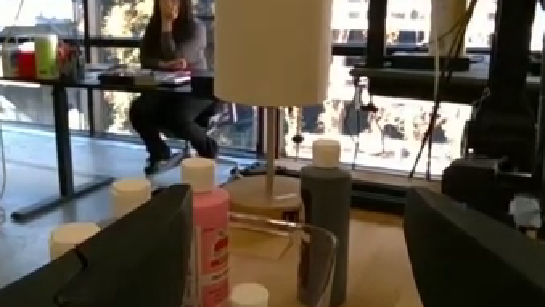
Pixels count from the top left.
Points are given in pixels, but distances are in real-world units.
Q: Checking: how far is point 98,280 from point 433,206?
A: I get 5.9 centimeters.
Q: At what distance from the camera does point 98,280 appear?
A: Looks like 6.6 centimeters.
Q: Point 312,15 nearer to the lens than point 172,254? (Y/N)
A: N.
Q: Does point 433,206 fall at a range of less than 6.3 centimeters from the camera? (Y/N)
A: N.
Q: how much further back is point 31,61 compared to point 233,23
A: by 178.3 centimeters
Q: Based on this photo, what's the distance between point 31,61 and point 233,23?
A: That's roughly 212.2 centimeters.
